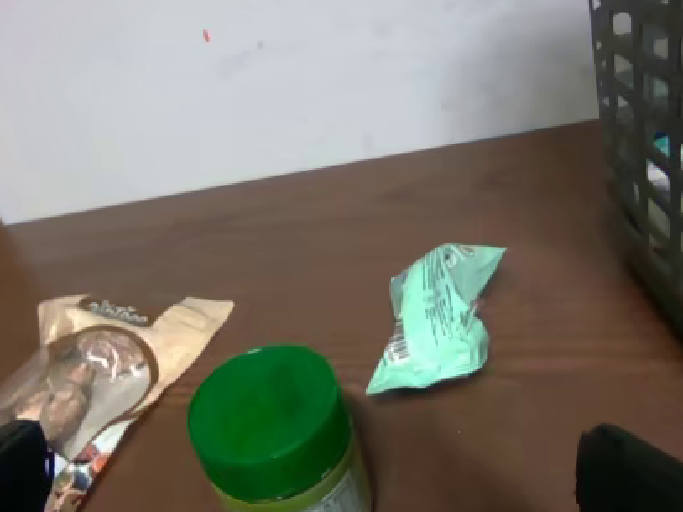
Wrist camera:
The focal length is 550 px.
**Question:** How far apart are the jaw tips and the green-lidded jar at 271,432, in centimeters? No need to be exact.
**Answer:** 12 cm.

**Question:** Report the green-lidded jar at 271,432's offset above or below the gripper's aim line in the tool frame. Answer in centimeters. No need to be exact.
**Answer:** Down: 8 cm.

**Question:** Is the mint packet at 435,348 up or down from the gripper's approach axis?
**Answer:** Down.

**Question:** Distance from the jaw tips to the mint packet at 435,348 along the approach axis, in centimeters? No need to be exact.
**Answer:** 17 cm.

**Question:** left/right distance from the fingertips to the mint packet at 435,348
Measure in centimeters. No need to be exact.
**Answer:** Right: 7 cm.

